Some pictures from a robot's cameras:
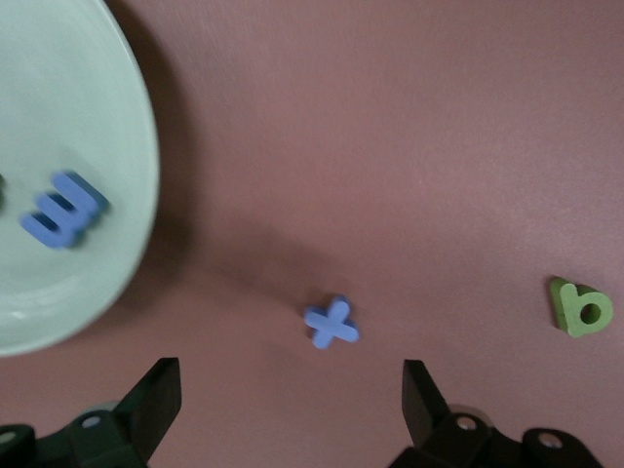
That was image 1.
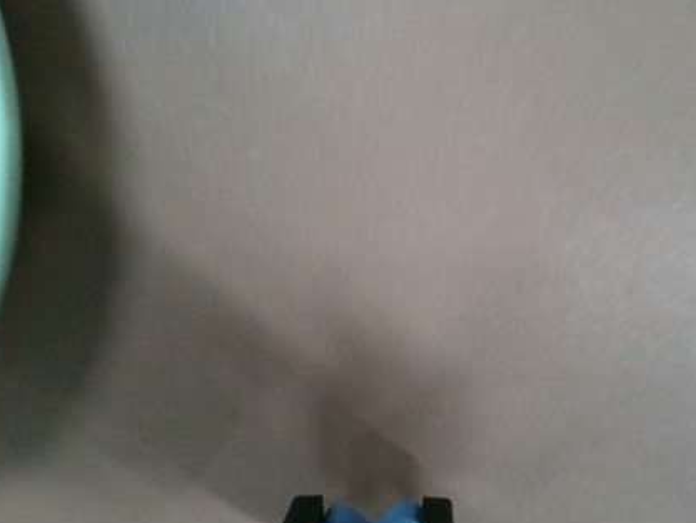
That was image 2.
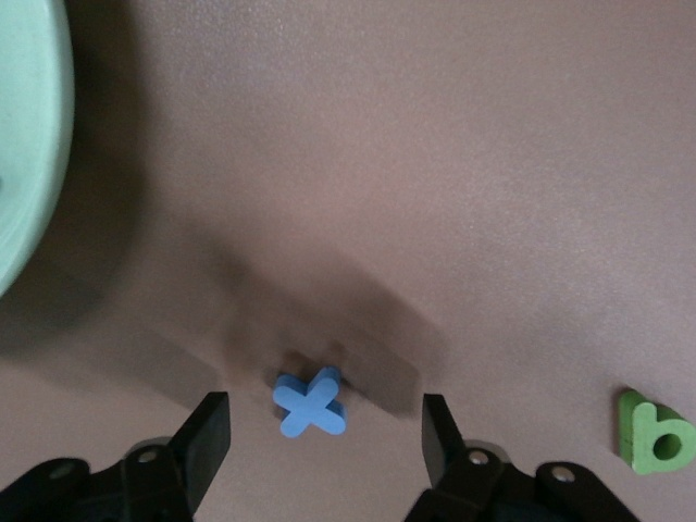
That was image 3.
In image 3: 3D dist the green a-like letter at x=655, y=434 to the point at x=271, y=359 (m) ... 0.14
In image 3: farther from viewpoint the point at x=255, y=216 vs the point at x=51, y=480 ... point at x=255, y=216
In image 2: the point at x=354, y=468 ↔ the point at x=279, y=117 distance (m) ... 0.09
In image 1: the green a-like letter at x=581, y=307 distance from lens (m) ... 0.19
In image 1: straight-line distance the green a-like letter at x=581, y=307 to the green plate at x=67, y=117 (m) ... 0.27
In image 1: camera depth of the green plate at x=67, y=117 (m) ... 0.17
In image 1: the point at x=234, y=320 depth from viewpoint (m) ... 0.20
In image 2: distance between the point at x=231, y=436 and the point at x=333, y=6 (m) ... 0.10
